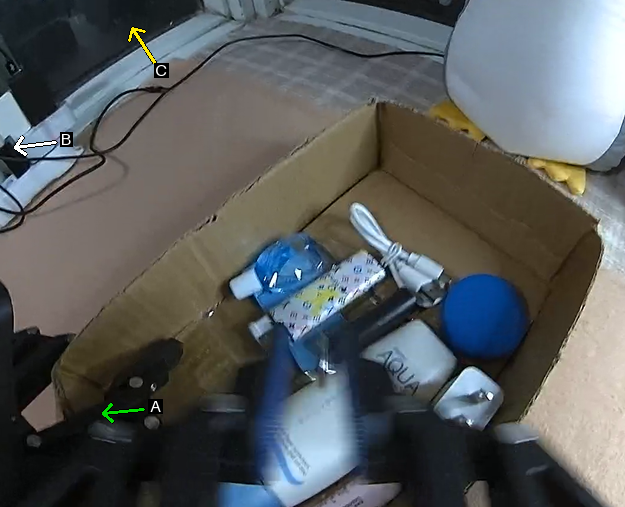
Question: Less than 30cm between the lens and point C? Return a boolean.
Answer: False

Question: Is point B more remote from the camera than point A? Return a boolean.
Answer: True

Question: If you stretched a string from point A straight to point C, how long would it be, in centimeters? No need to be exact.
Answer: 49cm

